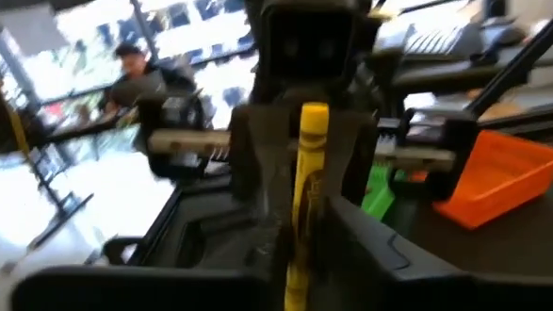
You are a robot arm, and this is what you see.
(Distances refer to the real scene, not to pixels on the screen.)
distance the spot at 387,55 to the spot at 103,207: 2.47 metres
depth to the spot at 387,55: 0.77 metres
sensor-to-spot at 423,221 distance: 0.40 metres
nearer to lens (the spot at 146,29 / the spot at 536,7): the spot at 536,7
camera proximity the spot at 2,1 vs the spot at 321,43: the spot at 321,43
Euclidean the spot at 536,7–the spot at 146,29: 3.23 metres
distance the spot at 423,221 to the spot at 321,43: 0.33 metres
